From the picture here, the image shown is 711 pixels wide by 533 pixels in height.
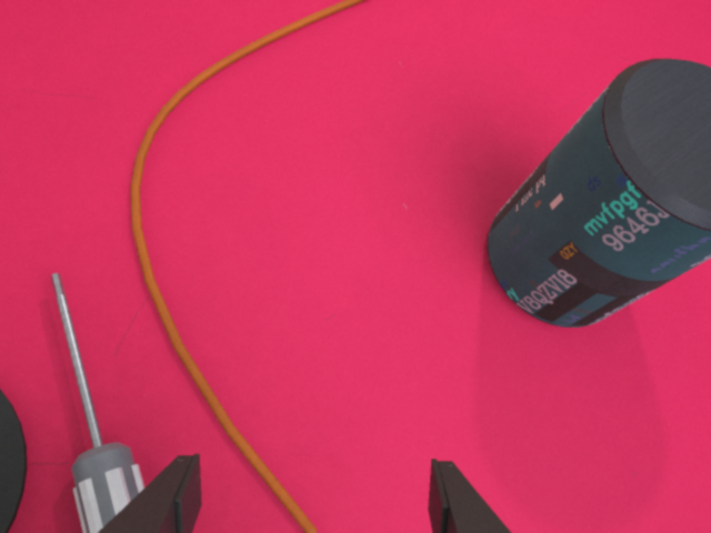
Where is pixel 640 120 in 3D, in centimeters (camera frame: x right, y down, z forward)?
(9.8, -5.0, 21.6)

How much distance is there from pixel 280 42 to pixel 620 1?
0.233 meters

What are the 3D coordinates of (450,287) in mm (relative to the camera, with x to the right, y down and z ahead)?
(46, 10, 300)

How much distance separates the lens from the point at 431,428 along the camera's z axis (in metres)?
0.270

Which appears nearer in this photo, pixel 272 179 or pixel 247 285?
pixel 247 285

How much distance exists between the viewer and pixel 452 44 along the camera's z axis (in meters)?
0.365

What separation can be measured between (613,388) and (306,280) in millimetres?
154

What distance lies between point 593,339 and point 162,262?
0.680 feet

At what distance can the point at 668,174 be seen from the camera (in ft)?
0.684

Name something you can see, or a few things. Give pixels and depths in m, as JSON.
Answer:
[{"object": "screwdriver", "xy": [103, 464], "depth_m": 0.218}, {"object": "can", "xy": [640, 192], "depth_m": 0.210}]

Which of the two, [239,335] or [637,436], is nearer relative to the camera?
[239,335]

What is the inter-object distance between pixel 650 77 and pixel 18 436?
0.268 metres

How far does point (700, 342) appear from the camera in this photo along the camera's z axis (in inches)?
12.50

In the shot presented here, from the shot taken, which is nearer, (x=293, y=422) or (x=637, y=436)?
(x=293, y=422)

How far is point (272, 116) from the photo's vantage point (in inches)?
12.54

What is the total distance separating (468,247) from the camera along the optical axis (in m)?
0.311

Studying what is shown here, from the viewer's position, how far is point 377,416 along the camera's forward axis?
0.267 m

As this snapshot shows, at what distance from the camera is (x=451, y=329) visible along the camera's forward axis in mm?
291
